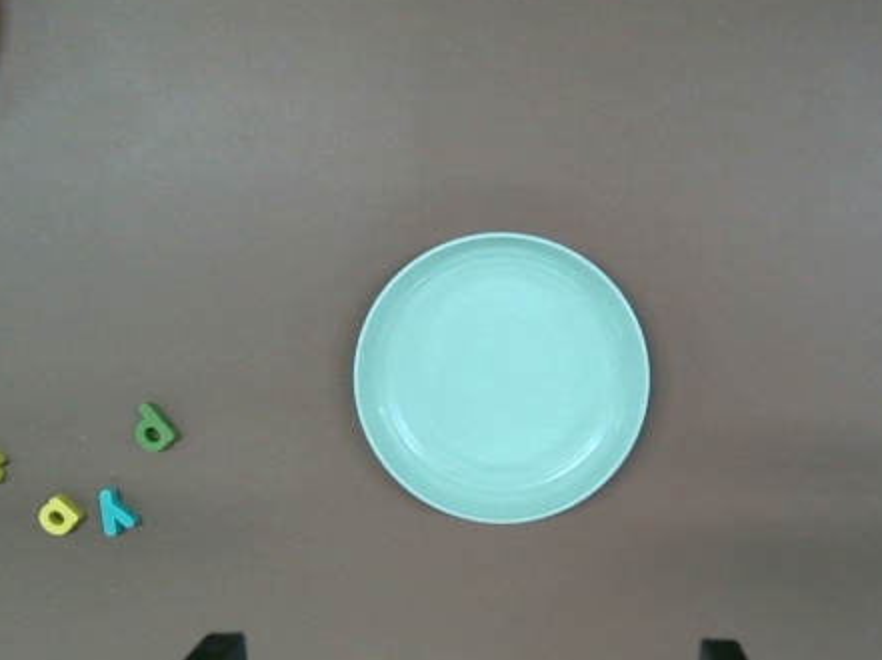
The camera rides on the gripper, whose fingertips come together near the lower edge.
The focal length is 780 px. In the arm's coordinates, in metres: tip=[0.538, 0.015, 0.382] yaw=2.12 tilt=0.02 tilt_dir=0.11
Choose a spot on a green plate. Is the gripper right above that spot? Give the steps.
Green plate: at (503, 377)
Spot straight below the gripper: (514, 388)
Gap right in the picture ≈ -0.008 m
Gap up in the picture ≈ 0.008 m
Picture right, in the arm's axes = (cos(yaw), sin(yaw)) = (cos(2.12), sin(2.12)) = (-0.522, 0.853)
Picture up, in the arm's axes = (-sin(yaw), cos(yaw)) = (-0.853, -0.522)
Move = gap right · picture right + gap up · picture up = -0.008 · (-0.522, 0.853) + 0.008 · (-0.853, -0.522) = (-0.003, -0.011) m
Target = tip + move = (0.538, 0.015) + (-0.003, -0.011) = (0.535, 0.004) m
Length of the move = √((-0.003)² + (-0.011)²) = 0.011 m
Lined up (within 0.02 m)? 0.011 < 0.02, so yes
